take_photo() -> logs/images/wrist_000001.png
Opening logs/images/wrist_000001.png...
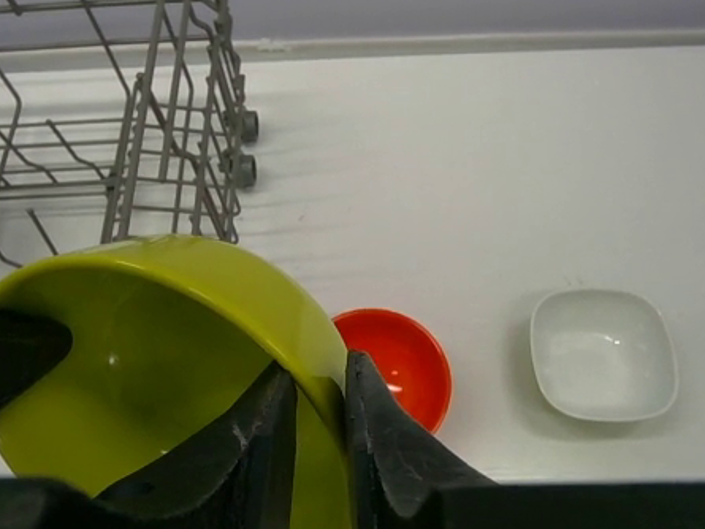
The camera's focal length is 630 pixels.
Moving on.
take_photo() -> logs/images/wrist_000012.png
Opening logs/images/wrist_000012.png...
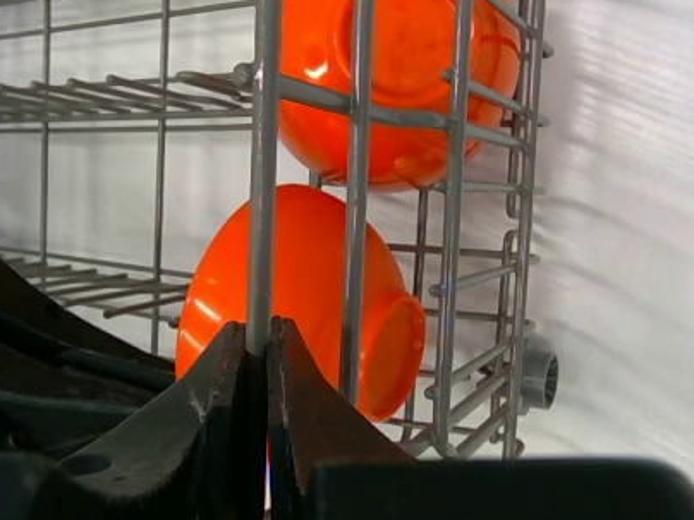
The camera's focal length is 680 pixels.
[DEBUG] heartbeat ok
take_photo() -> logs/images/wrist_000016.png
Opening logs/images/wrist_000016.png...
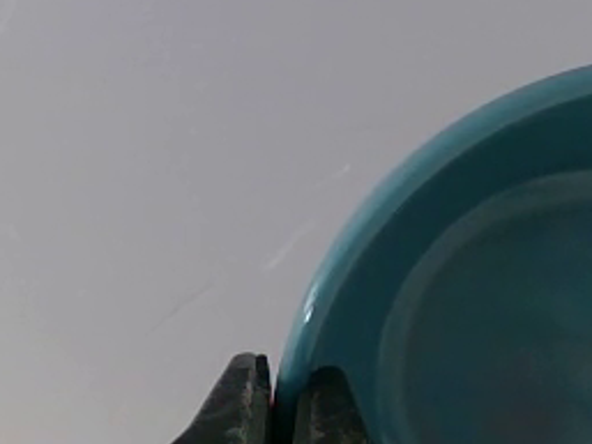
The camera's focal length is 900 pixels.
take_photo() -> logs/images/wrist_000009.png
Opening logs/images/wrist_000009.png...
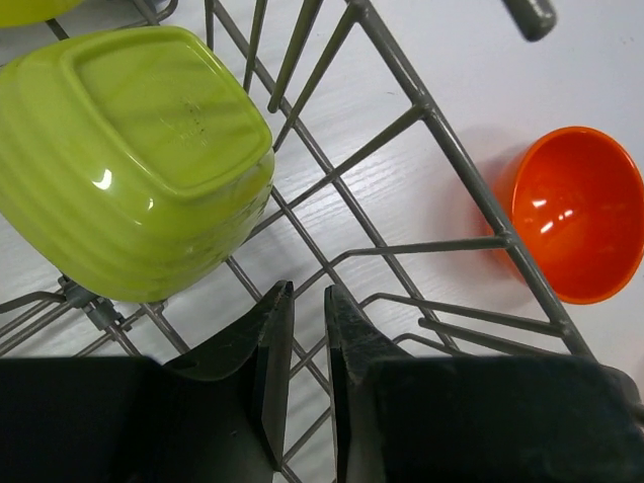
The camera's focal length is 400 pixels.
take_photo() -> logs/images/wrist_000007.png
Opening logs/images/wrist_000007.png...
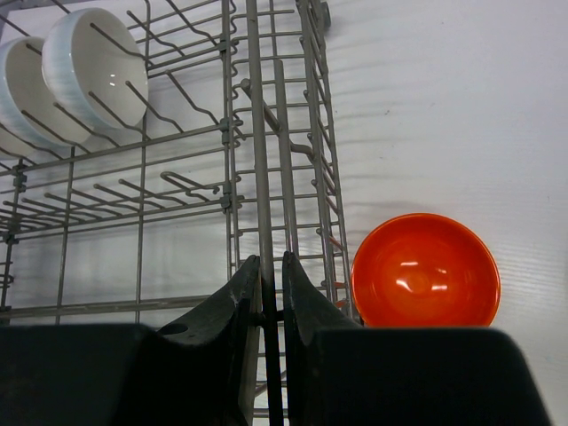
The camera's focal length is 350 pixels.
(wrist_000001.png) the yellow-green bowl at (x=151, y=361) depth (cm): 21
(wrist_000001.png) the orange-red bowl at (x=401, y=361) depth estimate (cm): 47
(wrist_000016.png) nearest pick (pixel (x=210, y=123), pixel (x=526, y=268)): pixel (x=526, y=268)
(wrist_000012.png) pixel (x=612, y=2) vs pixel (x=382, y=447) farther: pixel (x=612, y=2)
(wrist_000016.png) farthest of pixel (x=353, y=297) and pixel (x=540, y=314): pixel (x=540, y=314)
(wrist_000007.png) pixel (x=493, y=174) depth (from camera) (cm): 32
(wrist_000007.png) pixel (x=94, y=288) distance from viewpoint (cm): 42
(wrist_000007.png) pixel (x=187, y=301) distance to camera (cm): 36
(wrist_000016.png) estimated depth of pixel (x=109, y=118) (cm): 35
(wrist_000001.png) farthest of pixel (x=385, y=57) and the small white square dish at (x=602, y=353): pixel (x=385, y=57)
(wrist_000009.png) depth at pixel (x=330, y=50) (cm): 11
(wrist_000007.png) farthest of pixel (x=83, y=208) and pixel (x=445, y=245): pixel (x=83, y=208)
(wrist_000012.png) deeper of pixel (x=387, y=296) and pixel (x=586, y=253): pixel (x=586, y=253)
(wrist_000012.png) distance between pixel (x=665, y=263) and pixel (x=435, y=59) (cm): 15
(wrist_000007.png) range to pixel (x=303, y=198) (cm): 36
